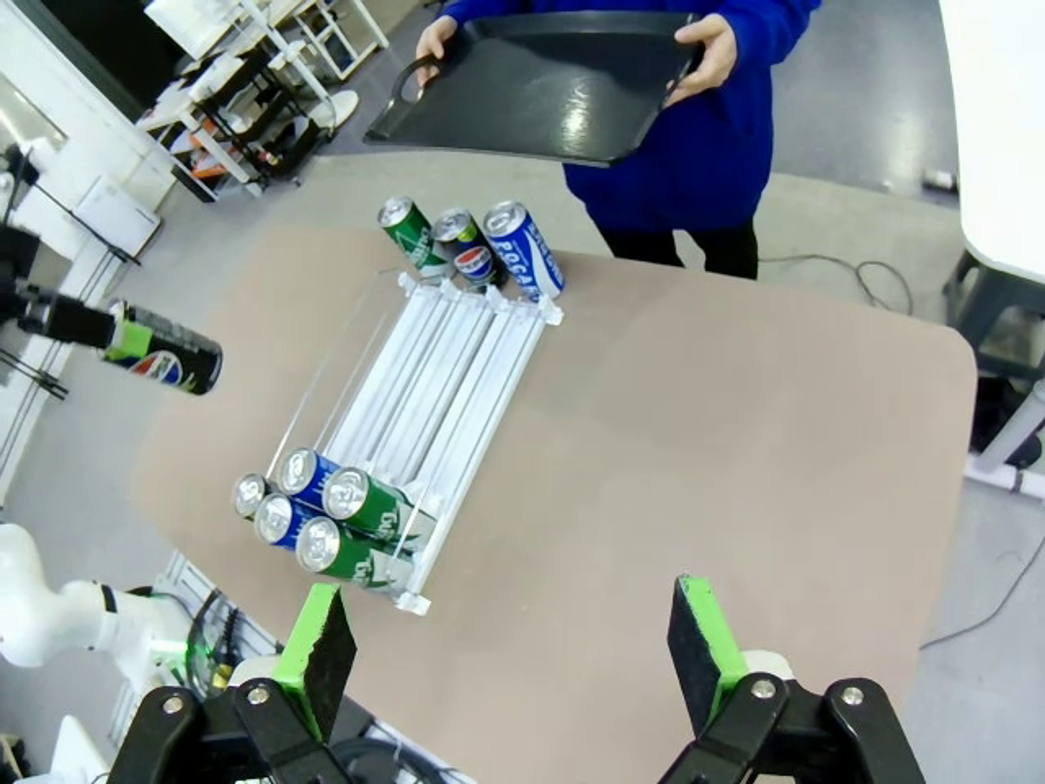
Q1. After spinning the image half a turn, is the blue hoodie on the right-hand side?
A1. no

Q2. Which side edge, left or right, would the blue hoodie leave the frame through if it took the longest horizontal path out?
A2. left

